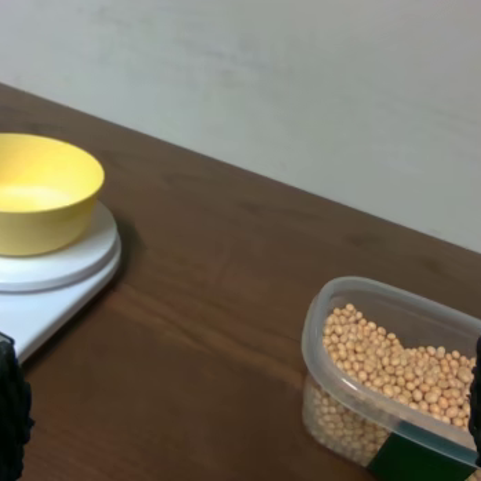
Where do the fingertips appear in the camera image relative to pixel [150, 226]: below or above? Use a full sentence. The fingertips appear below pixel [150, 226] in the camera image.
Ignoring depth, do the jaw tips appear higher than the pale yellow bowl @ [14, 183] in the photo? No.
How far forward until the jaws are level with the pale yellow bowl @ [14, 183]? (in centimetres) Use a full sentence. The approach depth from the fingertips to the pale yellow bowl @ [14, 183] is about 26.6 cm.
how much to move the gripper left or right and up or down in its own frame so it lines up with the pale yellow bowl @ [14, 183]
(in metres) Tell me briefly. Move 0.183 m left and 0.042 m down.
